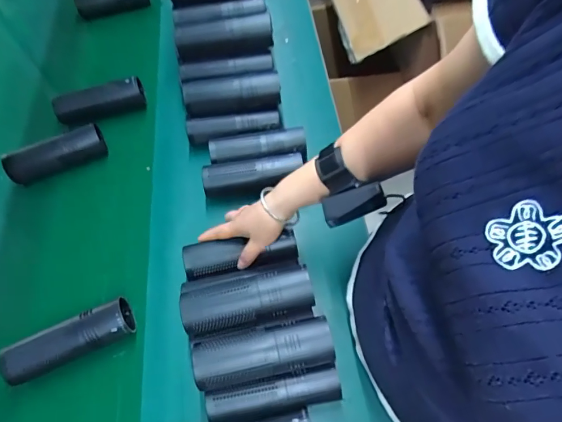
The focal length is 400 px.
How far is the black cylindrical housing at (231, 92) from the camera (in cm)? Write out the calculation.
Opposite edges: (183, 99), (280, 89)
True size ≈ 17.0 cm
Apparent size = √((280 − 183)² + (99 − 89)²) = 98 px
Distance from the camera = focal length × true size / apparent size = 400 × 17.0 / 98 = 69.4 cm
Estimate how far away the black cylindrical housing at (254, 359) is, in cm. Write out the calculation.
Opposite edges: (192, 369), (331, 336)
True size ≈ 17.3 cm
Apparent size = √((331 − 192)² + (369 − 336)²) = 143 px
Distance from the camera = focal length × true size / apparent size = 400 × 17.3 / 143 = 48.4 cm
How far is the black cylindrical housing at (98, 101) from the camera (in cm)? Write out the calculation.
Opposite edges: (54, 112), (143, 91)
True size ≈ 17.8 cm
Apparent size = √((143 − 54)² + (112 − 91)²) = 91 px
Distance from the camera = focal length × true size / apparent size = 400 × 17.8 / 91 = 78.2 cm
